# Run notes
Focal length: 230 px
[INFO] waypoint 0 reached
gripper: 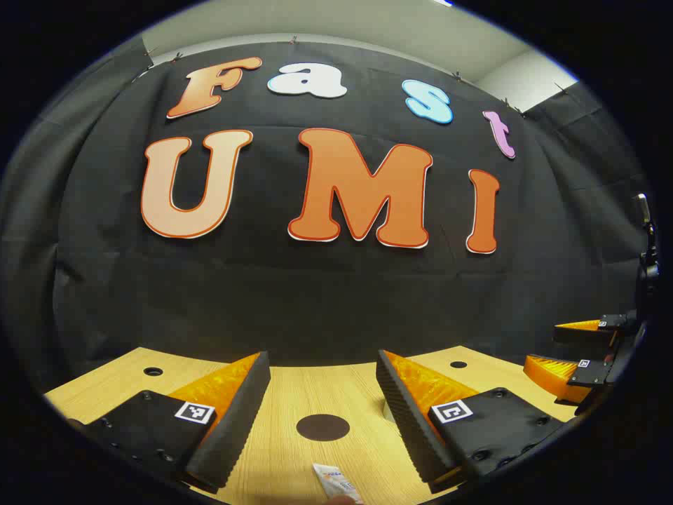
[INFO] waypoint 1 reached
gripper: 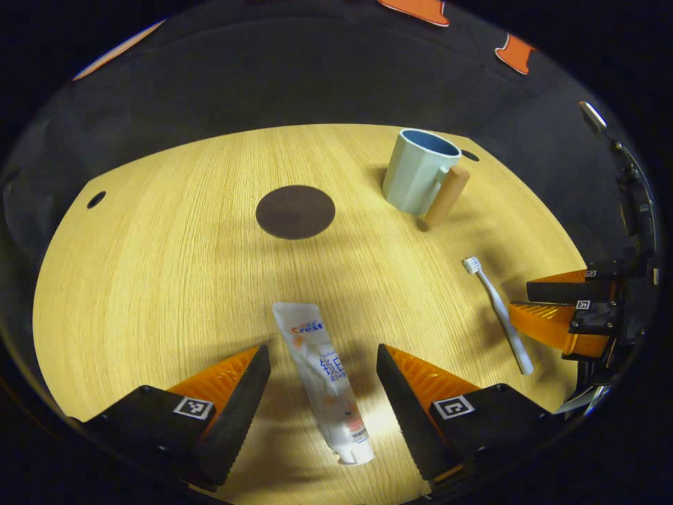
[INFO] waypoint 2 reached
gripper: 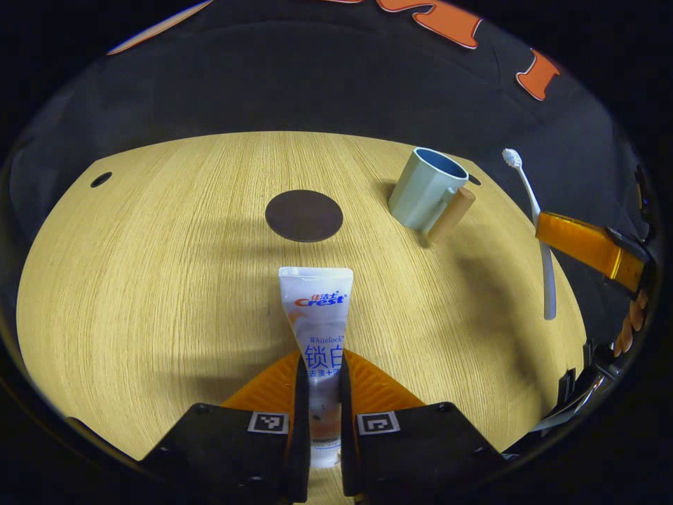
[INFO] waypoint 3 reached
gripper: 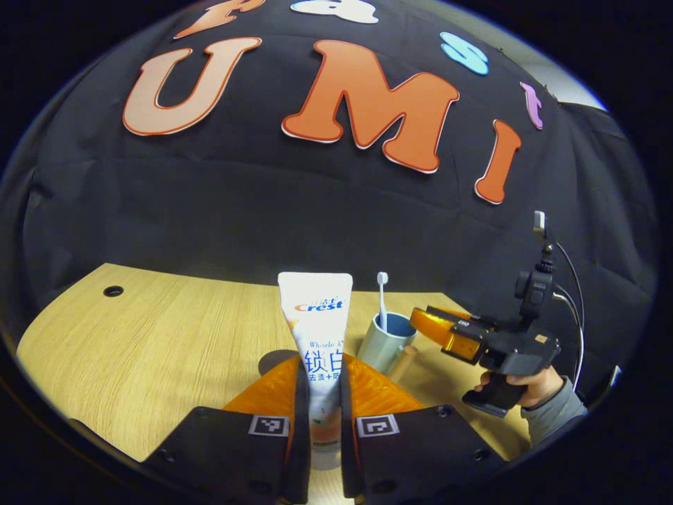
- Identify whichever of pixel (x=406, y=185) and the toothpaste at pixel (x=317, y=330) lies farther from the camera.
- Pixel (x=406, y=185).
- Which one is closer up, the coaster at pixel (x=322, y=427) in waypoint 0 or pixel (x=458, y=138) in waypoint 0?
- The coaster at pixel (x=322, y=427) in waypoint 0.
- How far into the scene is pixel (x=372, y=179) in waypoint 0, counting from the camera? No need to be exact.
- 0.52 m.
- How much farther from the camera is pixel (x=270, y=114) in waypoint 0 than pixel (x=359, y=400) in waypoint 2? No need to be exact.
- 0.39 m.
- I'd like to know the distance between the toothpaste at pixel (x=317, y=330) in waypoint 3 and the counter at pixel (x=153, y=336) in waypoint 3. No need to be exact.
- 0.42 m.
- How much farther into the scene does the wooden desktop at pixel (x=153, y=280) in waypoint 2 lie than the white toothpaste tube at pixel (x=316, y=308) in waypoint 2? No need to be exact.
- 0.07 m.
